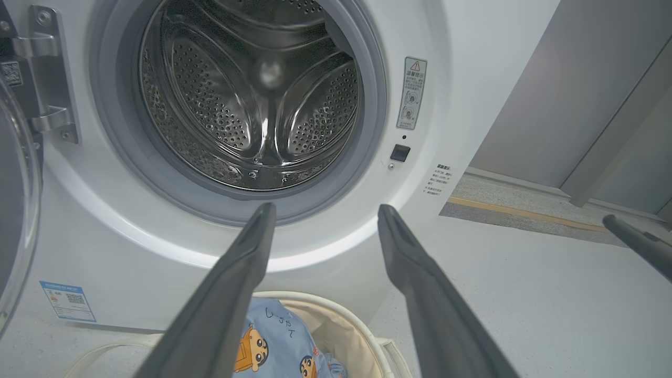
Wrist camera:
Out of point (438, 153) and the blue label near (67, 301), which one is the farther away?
the blue label near (67, 301)
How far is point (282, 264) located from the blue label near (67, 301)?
Around 39.1 cm, point to point.
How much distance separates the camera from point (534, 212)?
About 126.4 cm from the camera.
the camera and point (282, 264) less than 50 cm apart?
Yes
